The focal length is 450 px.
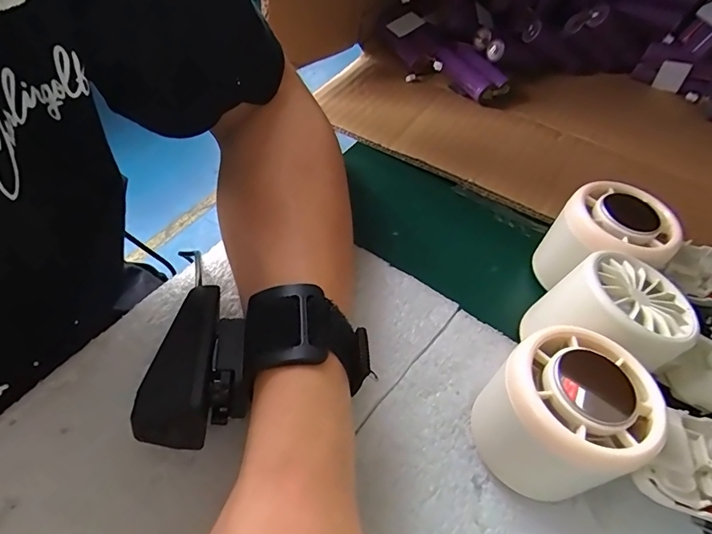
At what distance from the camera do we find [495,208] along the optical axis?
0.319m

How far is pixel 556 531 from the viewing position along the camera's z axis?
19.1 cm

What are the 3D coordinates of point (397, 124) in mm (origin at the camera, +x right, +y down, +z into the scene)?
(32, -113, 359)

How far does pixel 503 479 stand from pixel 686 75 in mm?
391

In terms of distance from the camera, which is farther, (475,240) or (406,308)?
(475,240)

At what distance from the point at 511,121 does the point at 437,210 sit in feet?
0.391

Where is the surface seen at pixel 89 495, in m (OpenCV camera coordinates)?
(-0.113, 0.097, 0.183)

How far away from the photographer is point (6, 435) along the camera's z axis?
192 mm

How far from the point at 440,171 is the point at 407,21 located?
17.0 centimetres

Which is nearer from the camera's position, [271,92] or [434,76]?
[271,92]

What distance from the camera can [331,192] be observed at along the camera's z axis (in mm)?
238

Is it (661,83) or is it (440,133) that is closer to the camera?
(440,133)

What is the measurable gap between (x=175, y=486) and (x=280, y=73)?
0.218 meters

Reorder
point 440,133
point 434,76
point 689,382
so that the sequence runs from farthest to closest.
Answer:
point 434,76, point 440,133, point 689,382

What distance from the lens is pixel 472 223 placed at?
0.314m

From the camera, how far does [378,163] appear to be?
342mm

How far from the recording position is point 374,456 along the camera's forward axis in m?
0.203

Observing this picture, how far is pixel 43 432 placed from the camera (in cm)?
19.5

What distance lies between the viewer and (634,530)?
19.3cm

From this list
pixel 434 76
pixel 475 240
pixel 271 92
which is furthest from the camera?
pixel 434 76

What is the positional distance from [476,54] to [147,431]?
1.241 ft

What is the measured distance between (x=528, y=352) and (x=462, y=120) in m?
0.243

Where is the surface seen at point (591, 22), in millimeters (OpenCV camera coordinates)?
(195, -204, 386)
